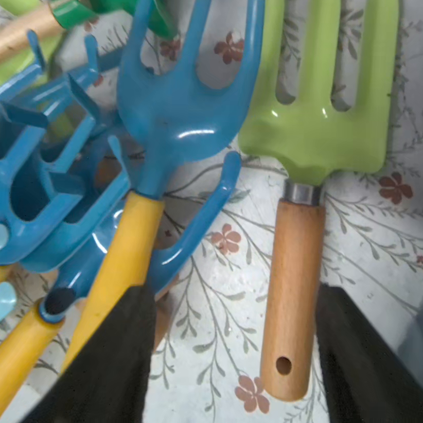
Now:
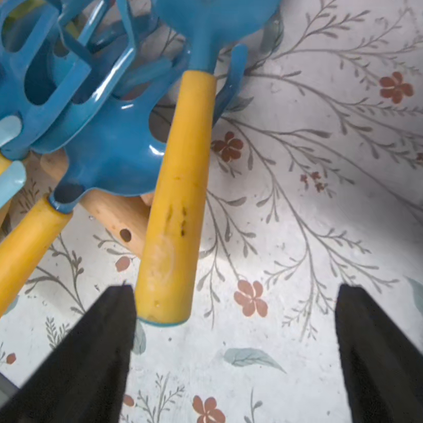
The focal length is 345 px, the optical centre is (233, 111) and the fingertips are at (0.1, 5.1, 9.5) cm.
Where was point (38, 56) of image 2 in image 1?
[24, 167]
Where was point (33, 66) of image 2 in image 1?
[19, 174]
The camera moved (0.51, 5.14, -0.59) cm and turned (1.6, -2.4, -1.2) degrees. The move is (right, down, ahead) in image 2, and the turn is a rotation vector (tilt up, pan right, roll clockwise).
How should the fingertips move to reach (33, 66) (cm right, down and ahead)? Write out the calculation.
Match in image 1: (19, 174)
Lens distortion: small
Corrected for the turn = (19, 174) rotated by (-1.6, 2.4, 1.2) degrees = (36, 178)
Shift in y = 178 - 66 = 112 px
Pixels from centre = 178 - 111 = 67 px
Depth = (focal length * move down - pixels from centre * move ahead) / shift = (345 * 5.14 - 67 * (-0.59)) / 112 = (1773.3 - (-39.53)) / 112 = 1812.83 / 112 = 16.2 cm
Right of the camera = (x - centre x) * depth / focal length = (33 - 233) * 16.2 / 345 = -9.4 cm
Down from the camera = (y - centre y) * depth / focal length = (66 - 111) * 16.2 / 345 = -2.1 cm
Offset = (right, down, depth) - fingertips = (-9.4, -2.1, 16.2) - (0.1, 5.1, 9.5) = (-9.5, -7.2, 6.7) cm
Would closing now pinch that exact spot? no
